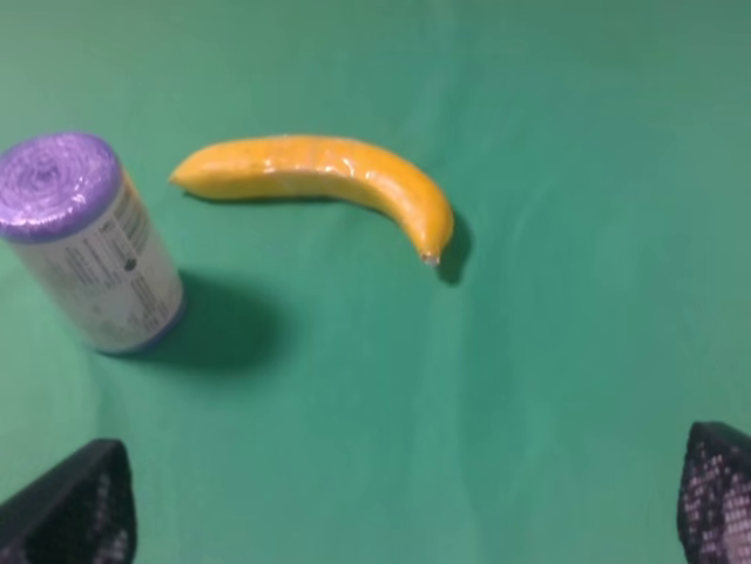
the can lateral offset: left: 133mm
